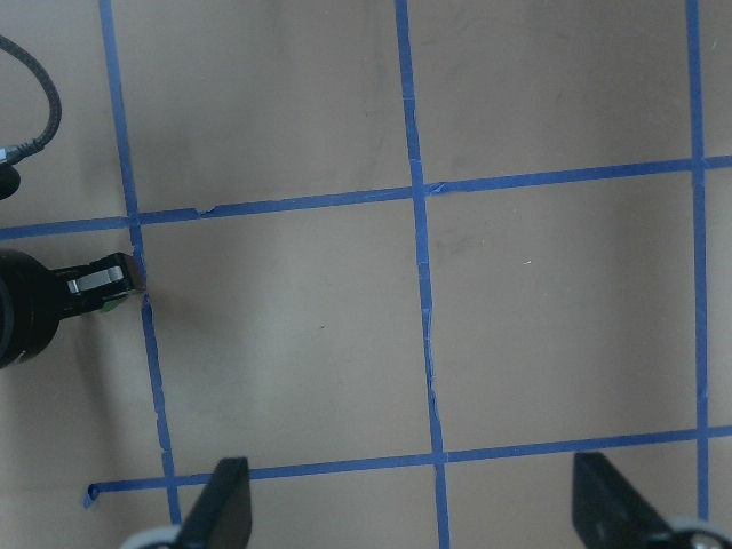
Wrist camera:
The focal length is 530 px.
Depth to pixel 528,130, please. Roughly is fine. Approx. 0.44 m.
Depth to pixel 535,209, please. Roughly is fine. Approx. 0.45 m.
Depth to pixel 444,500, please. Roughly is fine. Approx. 0.49 m.
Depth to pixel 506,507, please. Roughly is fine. Approx. 0.49 m.
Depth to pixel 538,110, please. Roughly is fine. Approx. 0.44 m.
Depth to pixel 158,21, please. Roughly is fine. Approx. 0.43 m.
